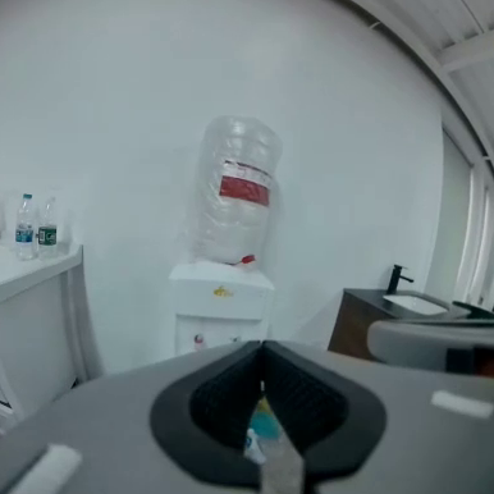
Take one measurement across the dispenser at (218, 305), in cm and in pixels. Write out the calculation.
Actual size ≈ 26.4 cm
Opposite edges: (172, 308), (272, 302)
Size in pixels = √((272 − 172)² + (308 − 302)²) = 100 px
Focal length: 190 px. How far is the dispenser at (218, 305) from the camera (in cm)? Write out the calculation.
Depth = focal length × actual size ÷ size in pixels = 190 × 26.4 ÷ 100 = 50.2 cm
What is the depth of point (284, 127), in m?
0.741
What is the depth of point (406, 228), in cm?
108.2
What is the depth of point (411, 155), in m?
1.024
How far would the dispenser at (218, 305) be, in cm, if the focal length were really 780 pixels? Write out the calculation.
Depth = focal length × actual size ÷ size in pixels = 780 × 26.4 ÷ 100 = 205.9 cm
